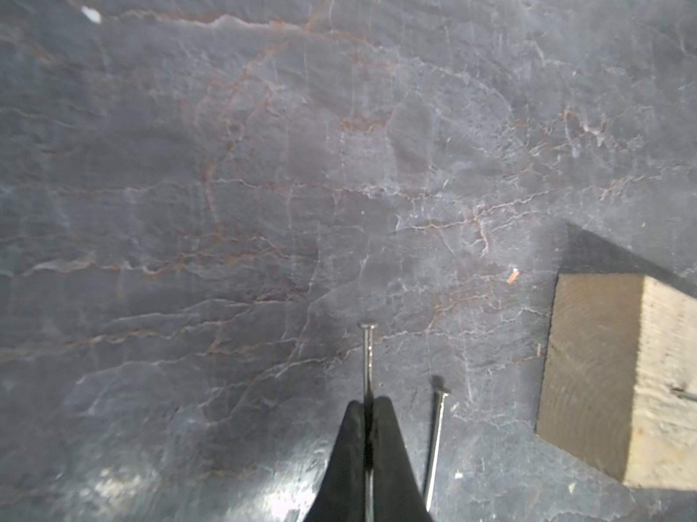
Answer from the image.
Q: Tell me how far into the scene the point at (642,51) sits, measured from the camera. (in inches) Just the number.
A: 7.3
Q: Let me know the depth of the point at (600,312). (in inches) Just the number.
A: 5.0
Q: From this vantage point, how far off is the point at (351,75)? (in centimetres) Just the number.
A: 11.9
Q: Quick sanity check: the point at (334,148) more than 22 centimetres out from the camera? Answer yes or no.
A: no
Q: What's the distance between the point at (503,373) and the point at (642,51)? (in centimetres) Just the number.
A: 23.3
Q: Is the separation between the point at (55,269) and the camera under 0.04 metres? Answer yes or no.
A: no
